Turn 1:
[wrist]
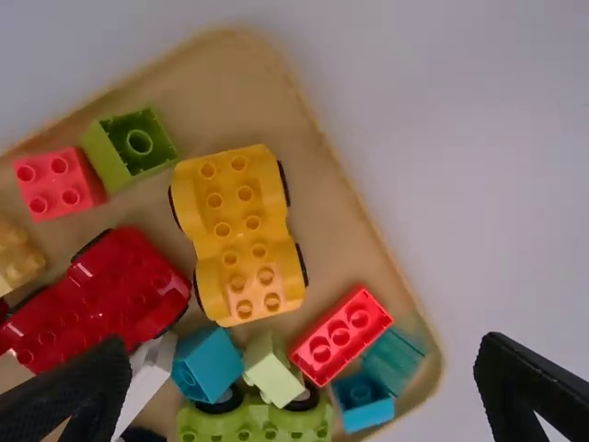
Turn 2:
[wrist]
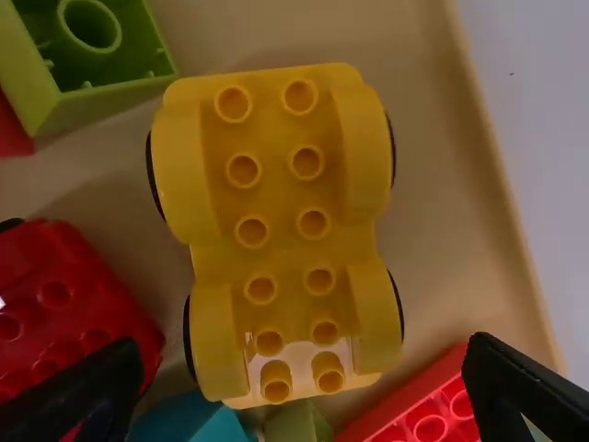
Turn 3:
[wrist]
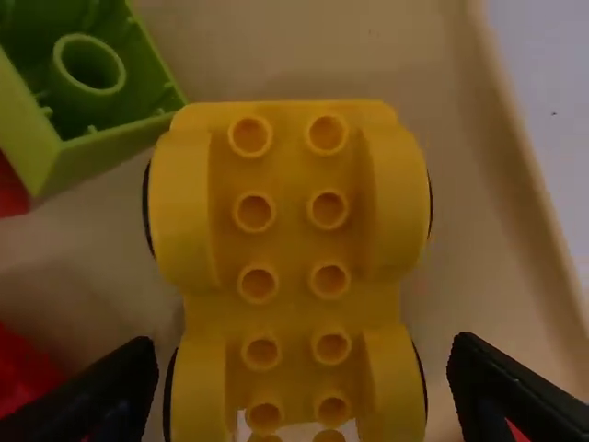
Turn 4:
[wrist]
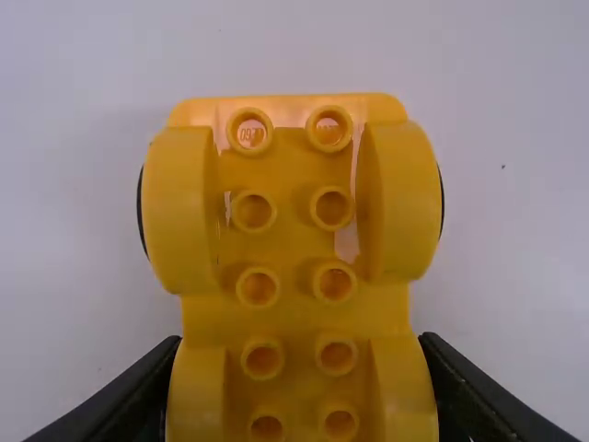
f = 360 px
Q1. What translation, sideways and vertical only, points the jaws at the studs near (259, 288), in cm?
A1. left: 0.9, up: 2.8

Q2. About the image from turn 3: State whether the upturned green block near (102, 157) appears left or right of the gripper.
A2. left

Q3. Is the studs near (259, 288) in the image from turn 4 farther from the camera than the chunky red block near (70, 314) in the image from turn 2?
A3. No

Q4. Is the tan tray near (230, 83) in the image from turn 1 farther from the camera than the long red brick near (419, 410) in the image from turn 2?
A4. Yes

